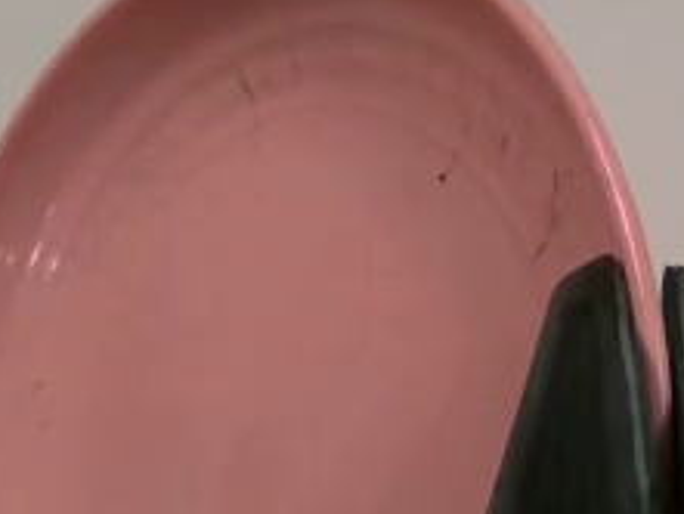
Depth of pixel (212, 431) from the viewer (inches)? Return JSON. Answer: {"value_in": 7.7}
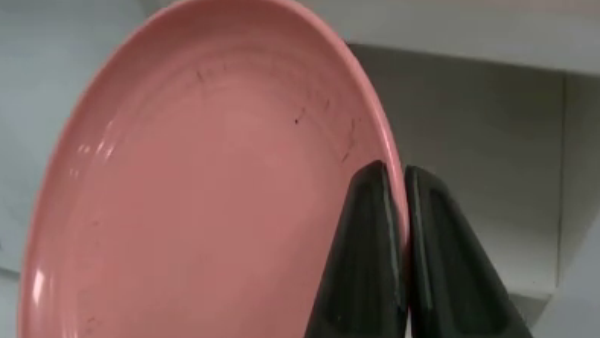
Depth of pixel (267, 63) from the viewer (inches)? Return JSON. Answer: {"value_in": 6.5}
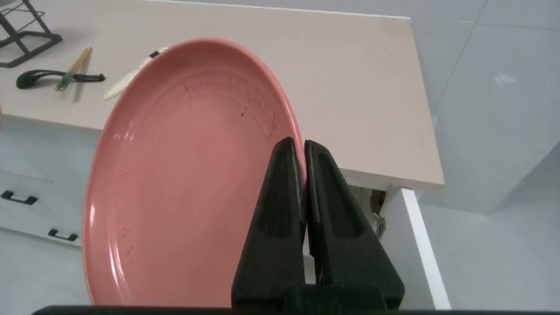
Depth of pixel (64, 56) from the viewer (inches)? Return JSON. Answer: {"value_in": 27.6}
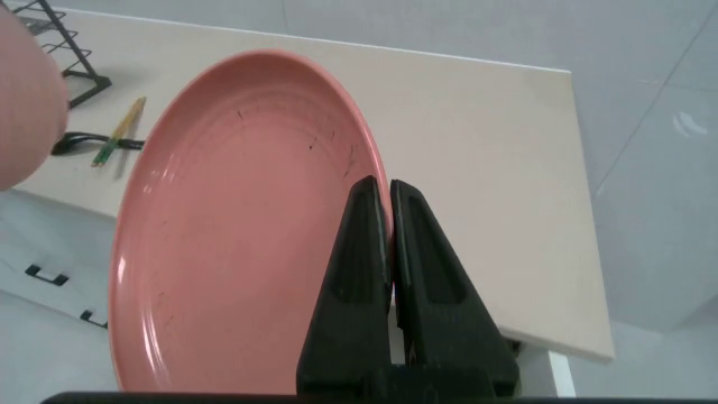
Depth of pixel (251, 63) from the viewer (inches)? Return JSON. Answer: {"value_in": 6.7}
